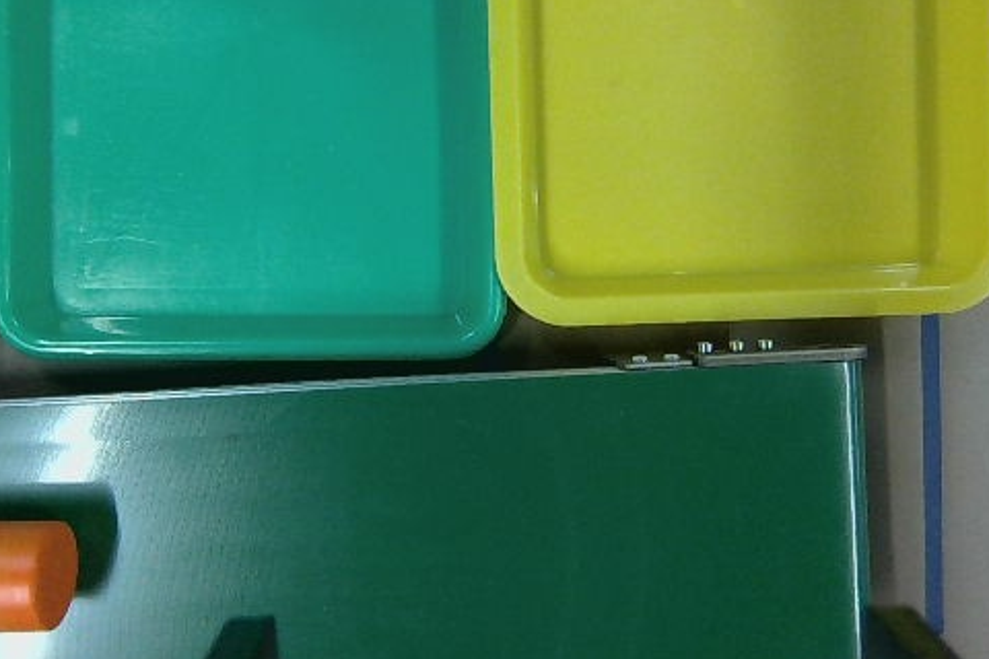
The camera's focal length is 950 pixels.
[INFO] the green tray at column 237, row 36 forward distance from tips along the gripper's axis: 34.8 centimeters
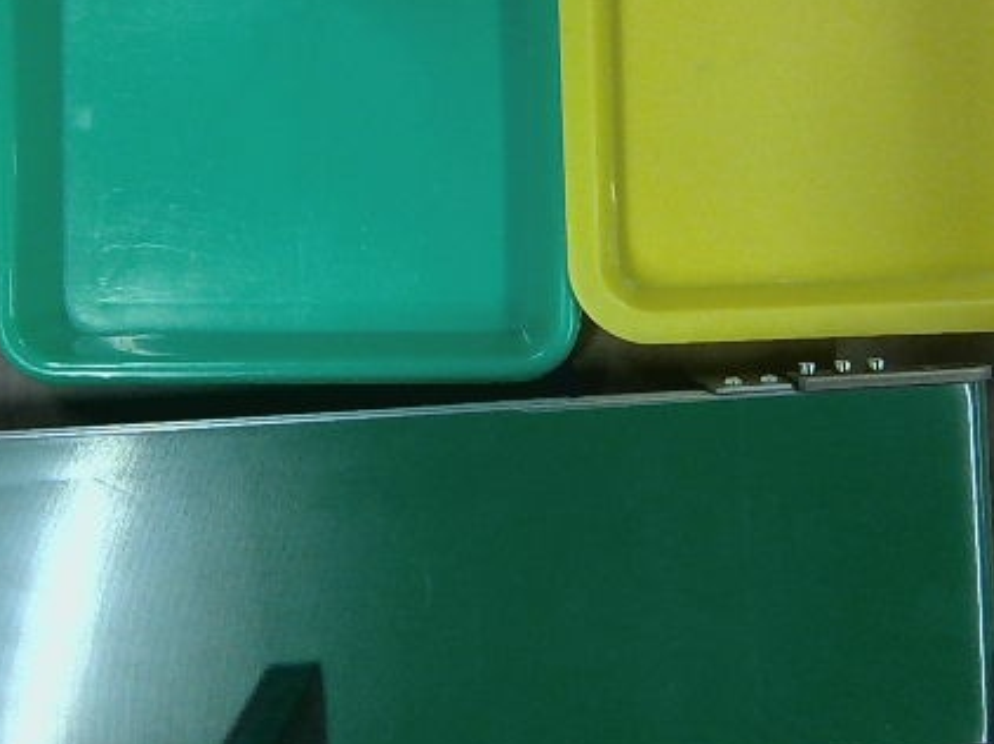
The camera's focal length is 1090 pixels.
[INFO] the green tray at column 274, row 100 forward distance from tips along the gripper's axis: 34.8 centimeters
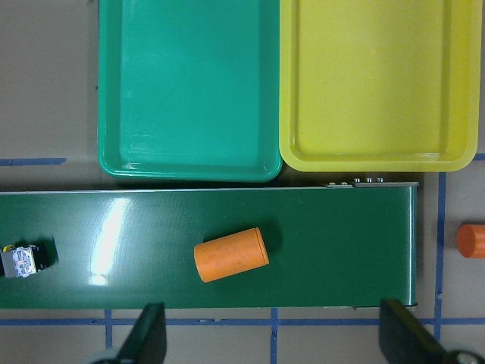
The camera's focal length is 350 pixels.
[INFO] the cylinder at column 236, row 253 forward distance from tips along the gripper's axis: 25.7 centimeters
